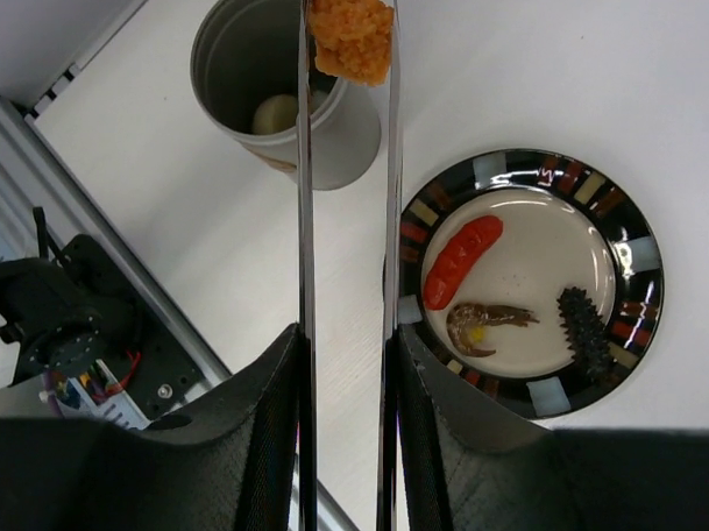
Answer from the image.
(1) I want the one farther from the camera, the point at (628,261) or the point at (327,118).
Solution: point at (628,261)
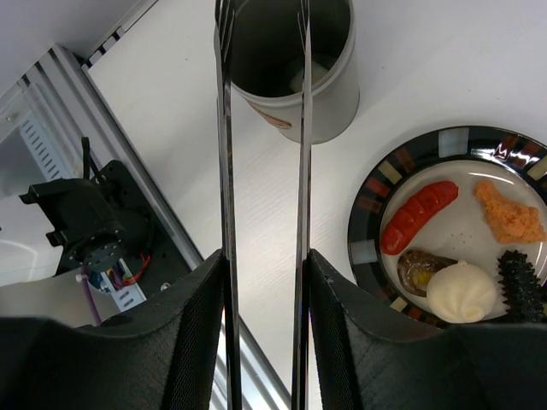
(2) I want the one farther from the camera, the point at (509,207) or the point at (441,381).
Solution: point at (509,207)
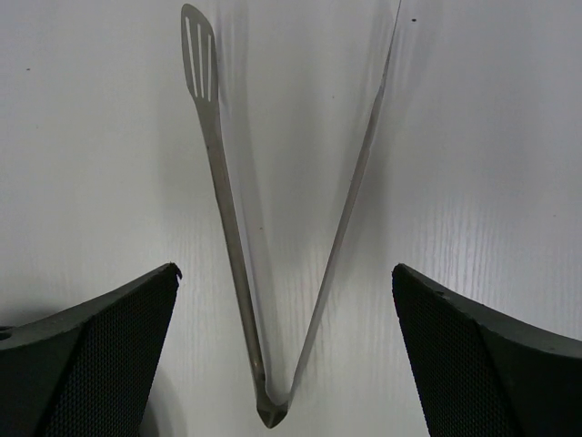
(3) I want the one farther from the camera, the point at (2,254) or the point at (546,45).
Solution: point at (2,254)
